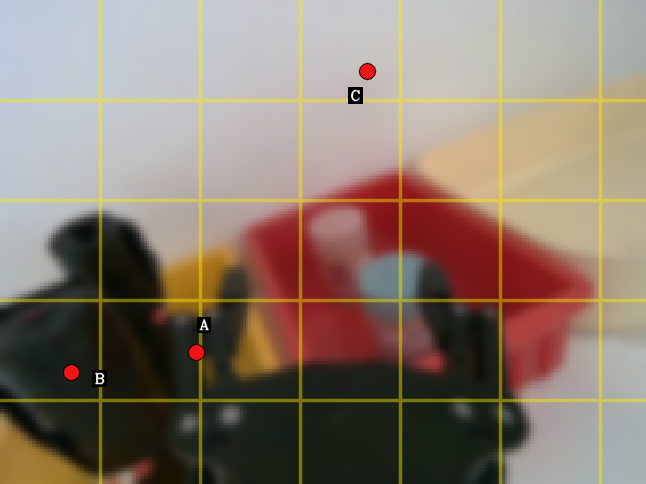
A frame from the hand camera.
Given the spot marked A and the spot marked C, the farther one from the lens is the spot marked C.
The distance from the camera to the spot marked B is 16.2 cm.
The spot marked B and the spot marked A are 6.7 cm apart.
